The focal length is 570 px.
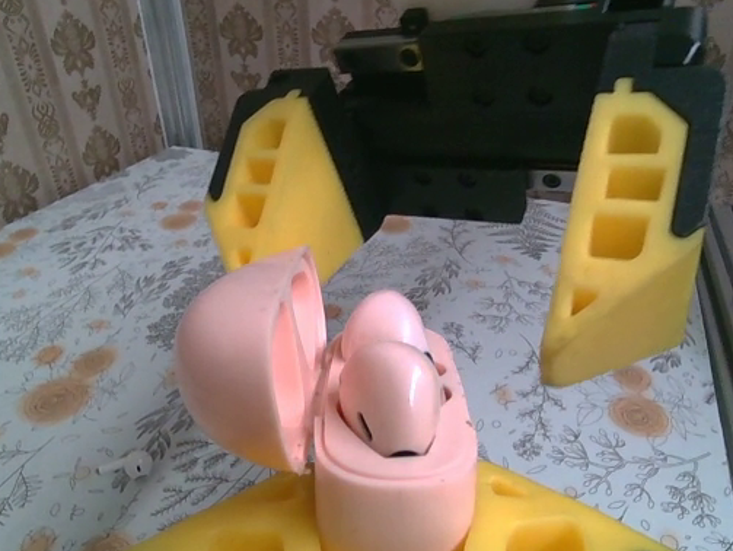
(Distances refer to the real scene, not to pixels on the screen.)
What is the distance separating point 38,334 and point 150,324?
0.288ft

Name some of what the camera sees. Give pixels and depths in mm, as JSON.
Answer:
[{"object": "pink case", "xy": [389, 497], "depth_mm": 60}, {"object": "lid", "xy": [251, 360], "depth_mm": 60}]

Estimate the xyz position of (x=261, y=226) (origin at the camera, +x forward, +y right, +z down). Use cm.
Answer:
(15.0, -2.7, -1.3)

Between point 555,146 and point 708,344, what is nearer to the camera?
point 555,146

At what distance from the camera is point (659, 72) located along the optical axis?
0.120 metres

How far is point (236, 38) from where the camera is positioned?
796mm

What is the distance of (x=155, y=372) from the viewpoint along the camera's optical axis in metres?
0.419

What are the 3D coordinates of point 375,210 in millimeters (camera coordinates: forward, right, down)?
(204, 3, -23)

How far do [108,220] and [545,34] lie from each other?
60.0cm

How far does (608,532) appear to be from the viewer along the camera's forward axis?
2.54 inches

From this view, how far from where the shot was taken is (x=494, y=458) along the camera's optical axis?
34.7 centimetres

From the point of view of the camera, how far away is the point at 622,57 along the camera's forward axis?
125mm

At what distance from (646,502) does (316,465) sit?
32.1cm

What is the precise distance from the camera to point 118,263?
1.831ft

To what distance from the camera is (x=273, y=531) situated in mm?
68

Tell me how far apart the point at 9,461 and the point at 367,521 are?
0.372 m

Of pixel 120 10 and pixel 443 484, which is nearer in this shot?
pixel 443 484

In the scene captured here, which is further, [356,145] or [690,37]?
[356,145]
